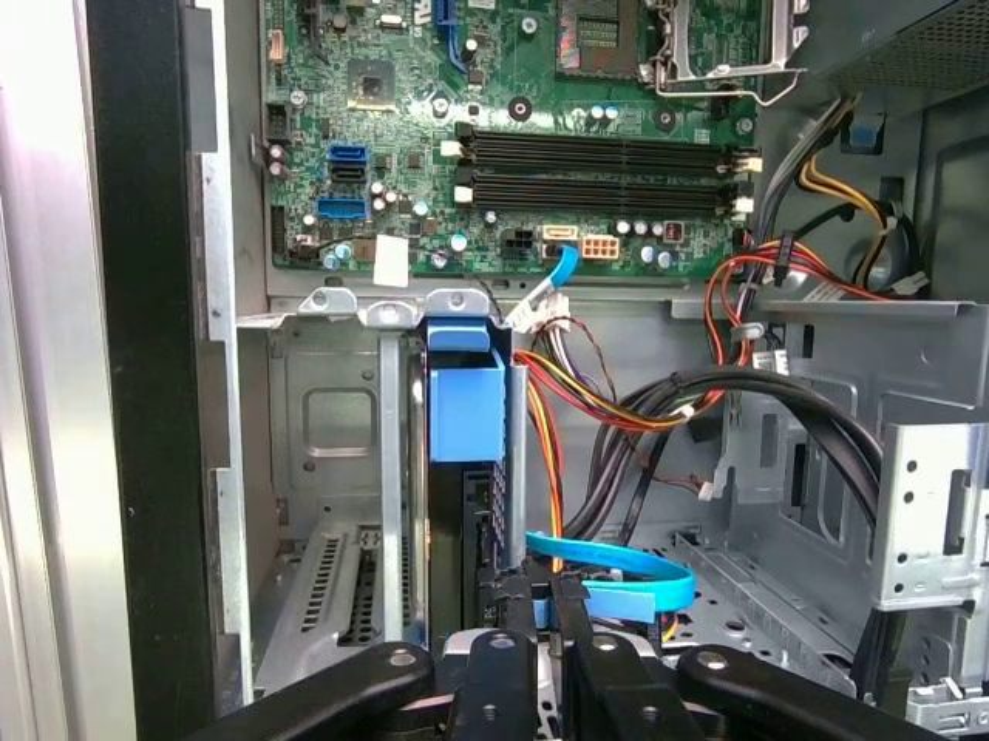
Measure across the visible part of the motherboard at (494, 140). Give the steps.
Physical size: about 24.6 cm
Edges: (266, 140), (751, 140)
Size in pixels = 751 - 266 = 485 px
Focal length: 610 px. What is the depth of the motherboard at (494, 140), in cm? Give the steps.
Distance from the camera = focal length * physical size / size in pixels = 610 * 24.6 / 485 = 30.9 cm
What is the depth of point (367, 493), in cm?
33.0
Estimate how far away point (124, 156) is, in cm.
13.7
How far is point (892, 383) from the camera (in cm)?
23.3
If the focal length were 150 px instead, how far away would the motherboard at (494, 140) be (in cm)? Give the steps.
Distance from the camera = focal length * physical size / size in pixels = 150 * 24.6 / 485 = 7.6 cm
